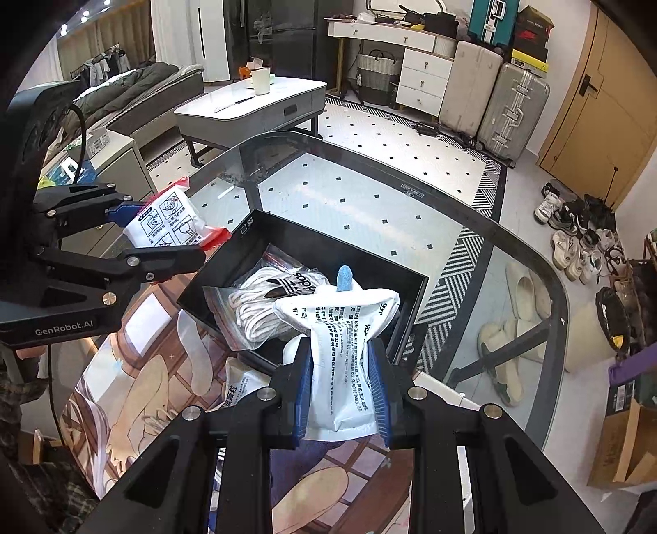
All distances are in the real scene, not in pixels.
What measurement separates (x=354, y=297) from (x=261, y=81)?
3.793ft

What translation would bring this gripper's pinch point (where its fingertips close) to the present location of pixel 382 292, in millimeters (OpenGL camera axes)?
(21, 32, -6)

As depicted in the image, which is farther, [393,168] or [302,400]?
[393,168]

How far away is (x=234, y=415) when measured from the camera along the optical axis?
6.6cm

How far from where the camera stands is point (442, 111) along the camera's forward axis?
4.433ft

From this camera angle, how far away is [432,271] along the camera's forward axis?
2.703ft

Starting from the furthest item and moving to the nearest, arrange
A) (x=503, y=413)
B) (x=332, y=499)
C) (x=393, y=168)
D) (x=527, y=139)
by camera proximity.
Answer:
1. (x=527, y=139)
2. (x=393, y=168)
3. (x=332, y=499)
4. (x=503, y=413)

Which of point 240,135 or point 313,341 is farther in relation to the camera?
point 240,135

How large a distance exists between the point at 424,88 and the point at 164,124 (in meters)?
1.809

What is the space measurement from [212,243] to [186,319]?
0.151 metres

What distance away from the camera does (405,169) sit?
44.67 inches

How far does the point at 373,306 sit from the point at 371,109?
196.9 centimetres

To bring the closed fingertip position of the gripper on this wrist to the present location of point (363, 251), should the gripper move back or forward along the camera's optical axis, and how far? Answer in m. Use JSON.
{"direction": "forward", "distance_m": 0.082}

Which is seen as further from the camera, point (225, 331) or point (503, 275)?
point (503, 275)

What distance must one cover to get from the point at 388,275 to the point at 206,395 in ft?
0.686

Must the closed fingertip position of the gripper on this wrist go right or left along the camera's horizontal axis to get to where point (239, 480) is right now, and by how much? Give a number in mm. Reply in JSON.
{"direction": "left", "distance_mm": 25}

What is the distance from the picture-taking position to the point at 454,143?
1.382 meters

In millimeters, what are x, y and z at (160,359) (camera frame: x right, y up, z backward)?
(-197, -82, -215)

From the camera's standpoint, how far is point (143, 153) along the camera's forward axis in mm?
1151

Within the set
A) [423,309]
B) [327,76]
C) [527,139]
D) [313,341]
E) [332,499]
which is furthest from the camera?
[327,76]

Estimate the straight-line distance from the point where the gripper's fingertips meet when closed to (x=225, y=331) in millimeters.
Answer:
101

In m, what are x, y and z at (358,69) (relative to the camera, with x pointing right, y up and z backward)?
(0.144, 1.760, -1.502)

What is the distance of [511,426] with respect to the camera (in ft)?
0.183

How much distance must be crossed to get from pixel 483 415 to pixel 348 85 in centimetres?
252.0

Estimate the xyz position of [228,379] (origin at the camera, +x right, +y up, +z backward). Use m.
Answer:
(-0.099, -0.085, -0.198)

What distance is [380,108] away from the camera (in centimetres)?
159.3

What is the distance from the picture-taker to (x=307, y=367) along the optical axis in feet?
0.321
